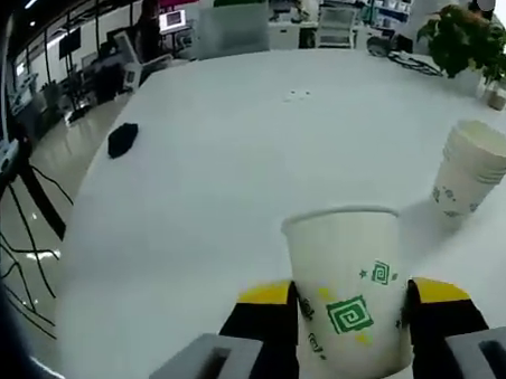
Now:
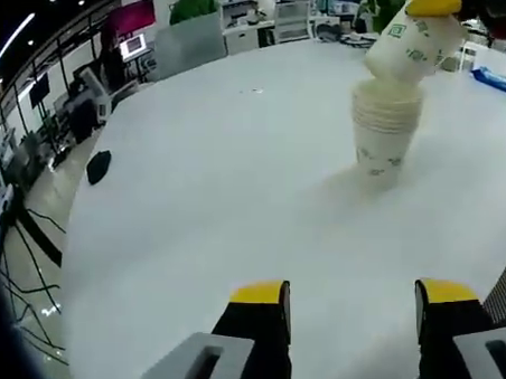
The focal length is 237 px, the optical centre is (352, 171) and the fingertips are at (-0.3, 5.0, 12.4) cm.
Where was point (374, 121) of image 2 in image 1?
[471, 166]
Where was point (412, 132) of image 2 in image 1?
[497, 183]
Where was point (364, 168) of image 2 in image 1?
[442, 208]
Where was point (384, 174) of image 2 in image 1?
[458, 217]
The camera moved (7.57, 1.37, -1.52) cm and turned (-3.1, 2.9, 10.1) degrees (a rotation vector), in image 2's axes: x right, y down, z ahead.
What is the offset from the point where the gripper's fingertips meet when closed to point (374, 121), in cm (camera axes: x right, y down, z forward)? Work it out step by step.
Same point in image 1: (471, 166)
Lens distortion: too large to triangulate
Depth by eye: about 21.9 cm
Right of the camera: about 2.0 cm
Down from the camera: about -4.8 cm
From the fingertips = (right, down, depth) - fingertips = (2.0, -4.8, 21.9) - (-0.3, 5.0, 12.4) = (2.3, -9.8, 9.5) cm
Would closing now pinch that exact spot? no
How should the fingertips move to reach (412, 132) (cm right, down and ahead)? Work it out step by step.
Same point in image 1: (497, 183)
Lens distortion: too large to triangulate
Depth by eye: about 23.6 cm
Right of the camera: about 6.2 cm
Down from the camera: about -4.0 cm
From the fingertips = (right, down, depth) - fingertips = (6.2, -4.0, 23.6) - (-0.3, 5.0, 12.4) = (6.5, -9.0, 11.2) cm
Would closing now pinch that exact spot? no
